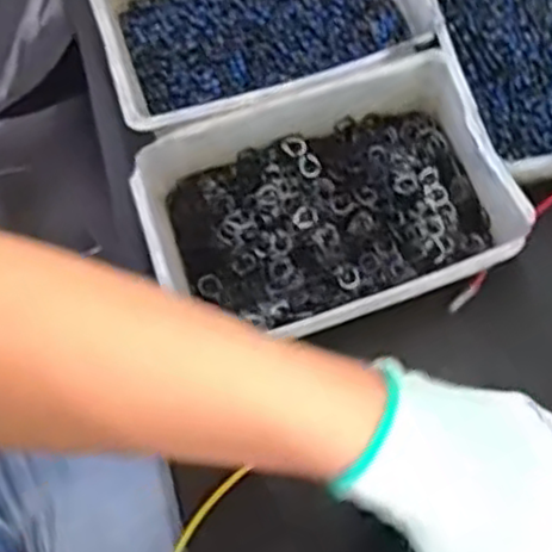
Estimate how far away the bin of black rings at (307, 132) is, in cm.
48.5
